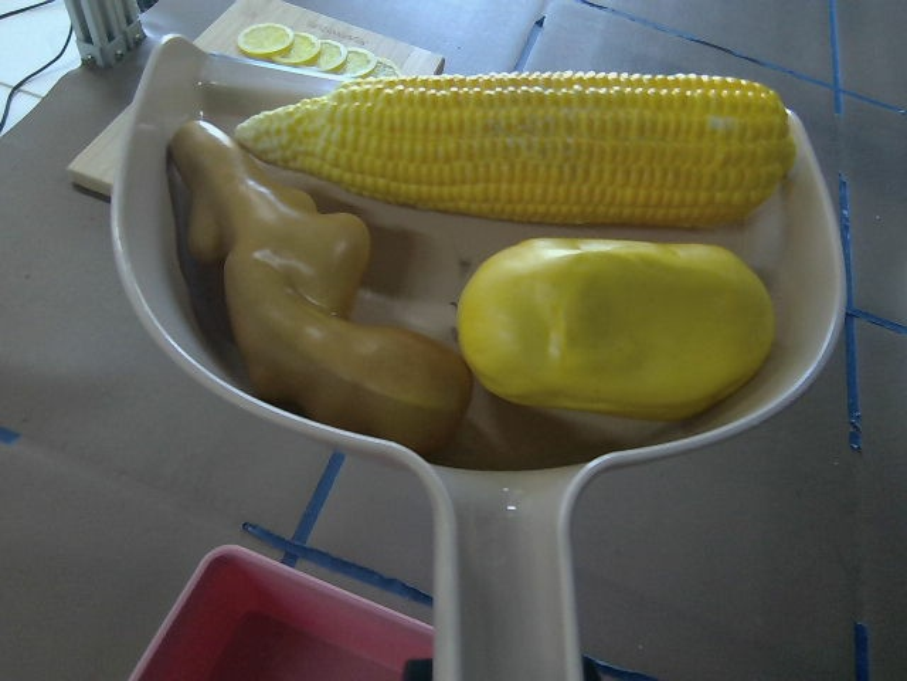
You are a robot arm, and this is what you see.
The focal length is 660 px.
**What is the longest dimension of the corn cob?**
18.0 cm

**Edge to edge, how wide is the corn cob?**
4.6 cm

